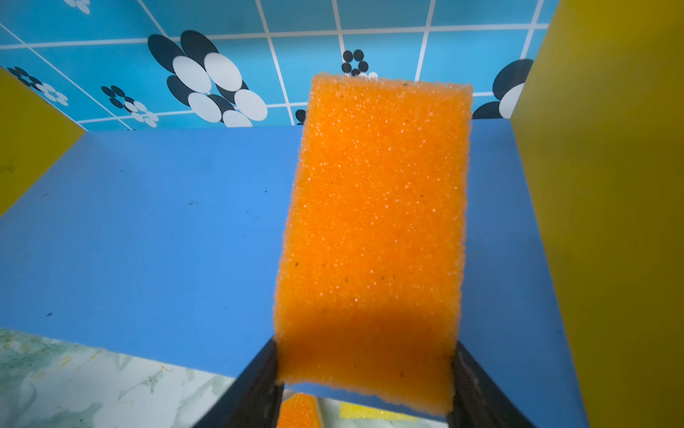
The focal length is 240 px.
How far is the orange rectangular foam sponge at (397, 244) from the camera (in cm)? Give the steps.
Real size ≈ 6.5 cm
Opposite edges: (284, 235), (464, 250)
Size in the image = √((464 − 284)² + (250 − 235)²) = 181 px
Depth = focal length × real size ÷ size in the image = 240 × 6.5 ÷ 181 = 8.6 cm
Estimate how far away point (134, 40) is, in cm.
35.1
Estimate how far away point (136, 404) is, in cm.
26.1
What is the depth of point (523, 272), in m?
0.144
